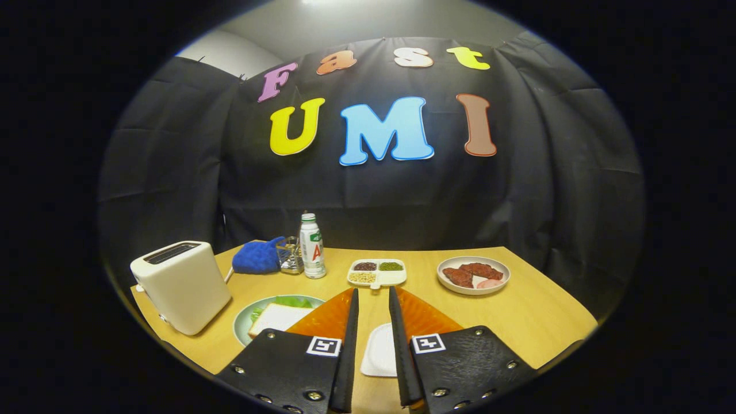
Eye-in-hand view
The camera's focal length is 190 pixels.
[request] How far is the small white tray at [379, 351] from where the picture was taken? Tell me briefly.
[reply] Approximately 8.5 inches.
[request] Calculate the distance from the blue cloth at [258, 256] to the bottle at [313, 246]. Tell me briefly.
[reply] My estimate is 7.9 inches.
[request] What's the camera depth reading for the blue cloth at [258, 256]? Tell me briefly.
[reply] About 19.3 inches from the camera.
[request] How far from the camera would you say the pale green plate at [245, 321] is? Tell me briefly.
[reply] Depth: 9.1 inches.
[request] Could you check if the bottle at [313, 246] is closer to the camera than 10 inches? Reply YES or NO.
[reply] NO
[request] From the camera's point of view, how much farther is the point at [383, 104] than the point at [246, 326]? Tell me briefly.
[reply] The gap is 15.8 inches.
